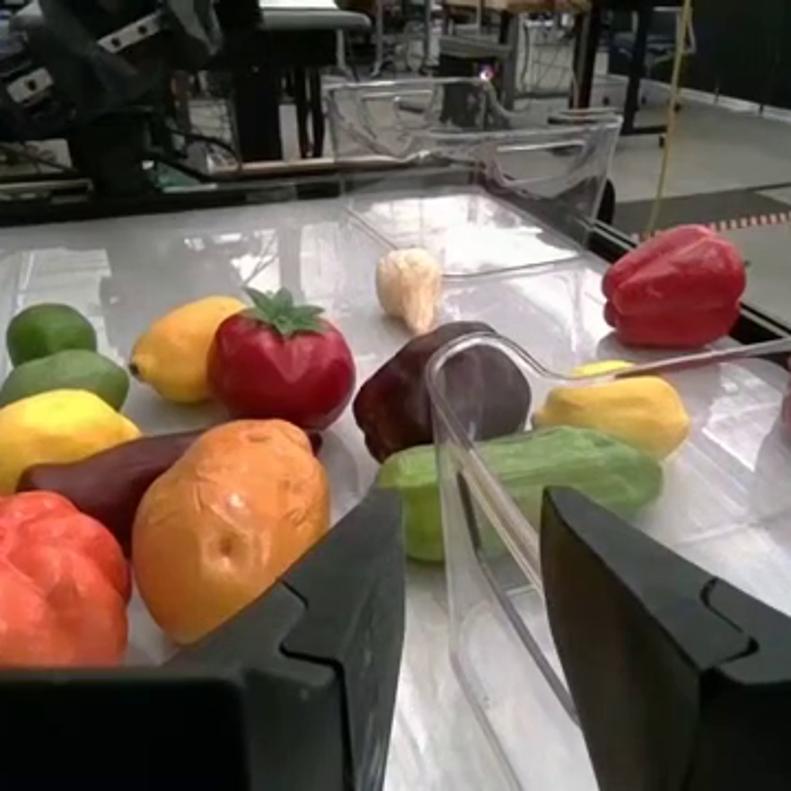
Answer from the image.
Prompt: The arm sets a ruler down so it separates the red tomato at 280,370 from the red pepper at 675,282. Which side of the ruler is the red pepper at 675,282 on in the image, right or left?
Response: Right

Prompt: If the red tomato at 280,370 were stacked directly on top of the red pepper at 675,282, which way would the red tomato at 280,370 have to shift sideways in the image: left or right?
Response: Right

